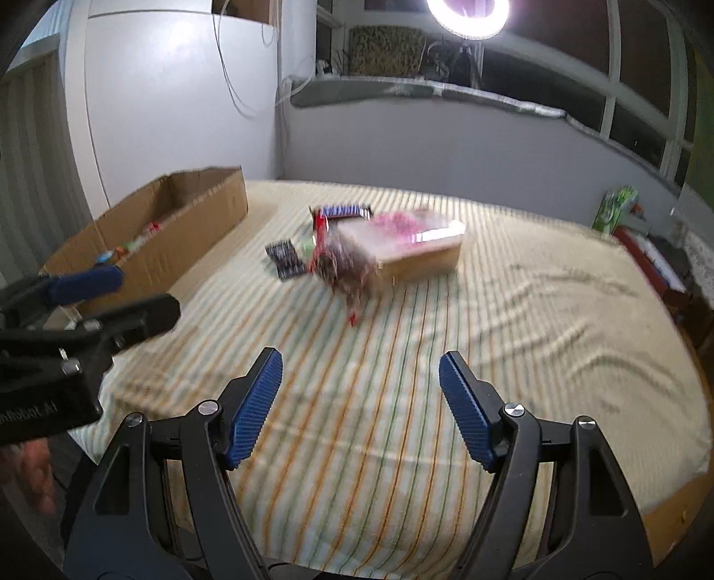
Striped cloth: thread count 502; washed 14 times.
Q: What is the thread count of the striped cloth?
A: 502
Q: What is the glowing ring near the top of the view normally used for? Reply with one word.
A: Lighting
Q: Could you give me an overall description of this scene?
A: A robot's dark grippers with blue pads reach over a table or bed-like surface covered with a striped cloth. A few small items sit around a pink-topped package in the middle, with an open cardboard box to the left. Behind them are a pale wall and large windows.
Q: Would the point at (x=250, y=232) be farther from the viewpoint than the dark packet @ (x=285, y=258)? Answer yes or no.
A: yes
